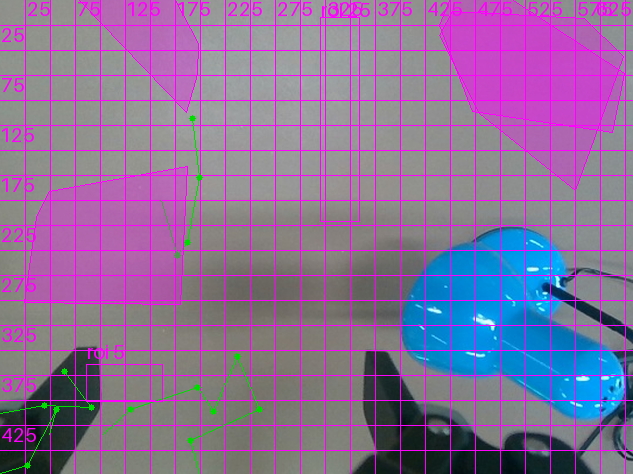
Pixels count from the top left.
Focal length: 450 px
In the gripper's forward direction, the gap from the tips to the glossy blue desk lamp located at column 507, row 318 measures 6.5 inches.
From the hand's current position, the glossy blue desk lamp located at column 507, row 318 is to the right.
